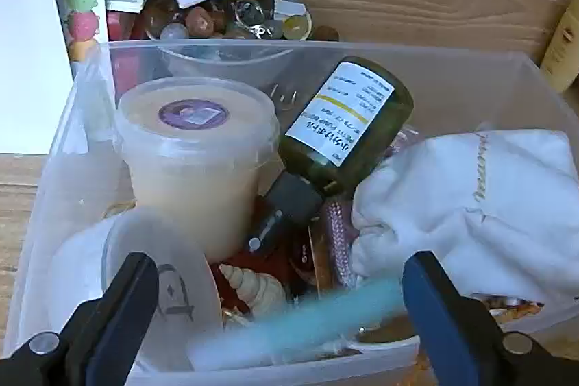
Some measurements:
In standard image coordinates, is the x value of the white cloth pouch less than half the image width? No
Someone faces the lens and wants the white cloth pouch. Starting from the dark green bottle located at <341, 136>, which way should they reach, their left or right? Left
